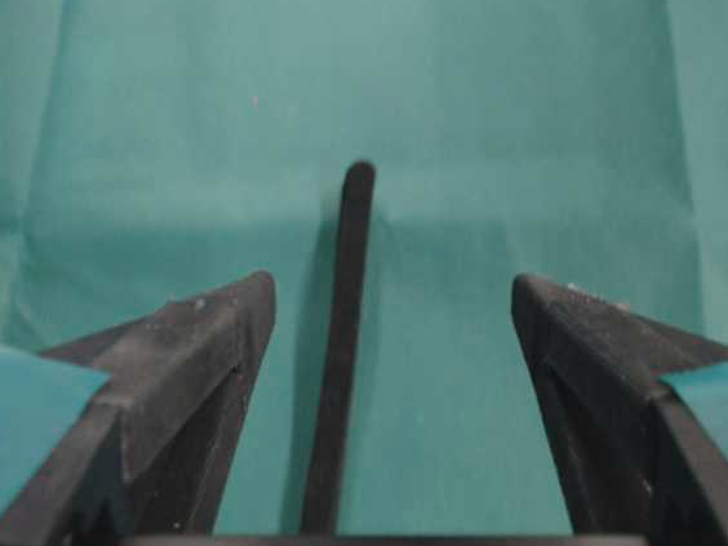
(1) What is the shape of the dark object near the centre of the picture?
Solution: Long and thin, with a rounded end
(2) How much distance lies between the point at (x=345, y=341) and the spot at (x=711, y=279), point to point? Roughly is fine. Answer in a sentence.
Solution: Between the point at (x=345, y=341) and the spot at (x=711, y=279), the distance is 145 millimeters.
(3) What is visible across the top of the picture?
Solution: It is a green, cloth-like sheet.
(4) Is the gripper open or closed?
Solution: Open
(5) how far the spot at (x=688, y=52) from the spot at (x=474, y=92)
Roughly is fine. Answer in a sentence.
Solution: A straight line from the spot at (x=688, y=52) to the spot at (x=474, y=92) would be 94 millimeters long.
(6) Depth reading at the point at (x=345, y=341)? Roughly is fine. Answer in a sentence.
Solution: The range from the camera to the point at (x=345, y=341) is 313 millimeters.
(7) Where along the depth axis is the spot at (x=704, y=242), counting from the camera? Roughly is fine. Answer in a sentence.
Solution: Seen from the camera, the spot at (x=704, y=242) lies at a depth of 324 millimeters.
